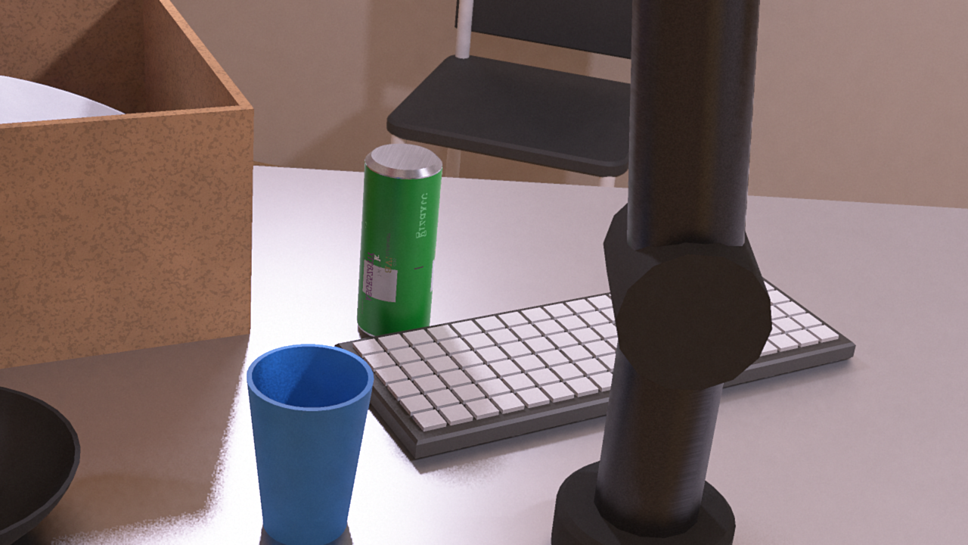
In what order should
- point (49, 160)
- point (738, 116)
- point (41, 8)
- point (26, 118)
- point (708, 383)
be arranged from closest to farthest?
point (738, 116) → point (708, 383) → point (49, 160) → point (26, 118) → point (41, 8)

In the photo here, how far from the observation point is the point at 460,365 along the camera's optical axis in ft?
3.249

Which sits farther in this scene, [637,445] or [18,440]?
[18,440]

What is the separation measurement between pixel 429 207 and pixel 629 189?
0.913 ft

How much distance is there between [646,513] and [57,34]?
658 mm

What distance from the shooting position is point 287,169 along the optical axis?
1.291 meters

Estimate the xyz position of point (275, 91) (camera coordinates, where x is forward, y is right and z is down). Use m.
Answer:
(3.411, -0.486, -0.421)

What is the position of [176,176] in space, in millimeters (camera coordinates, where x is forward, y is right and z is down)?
(956, -201, -63)

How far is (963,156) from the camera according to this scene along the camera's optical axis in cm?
302.8

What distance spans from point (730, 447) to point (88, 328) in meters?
0.434

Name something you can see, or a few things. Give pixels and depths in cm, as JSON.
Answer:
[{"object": "cup", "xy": [307, 439], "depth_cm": 78.6}, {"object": "can", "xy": [398, 238], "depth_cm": 99.8}]

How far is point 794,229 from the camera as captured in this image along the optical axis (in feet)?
4.166

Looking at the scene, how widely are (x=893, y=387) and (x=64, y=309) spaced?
22.75 inches

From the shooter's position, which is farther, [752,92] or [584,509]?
[584,509]

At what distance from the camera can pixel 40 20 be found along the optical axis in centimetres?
116.7

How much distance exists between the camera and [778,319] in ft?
3.575

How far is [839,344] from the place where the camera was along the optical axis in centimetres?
106.6

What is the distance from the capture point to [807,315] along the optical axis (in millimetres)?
1095
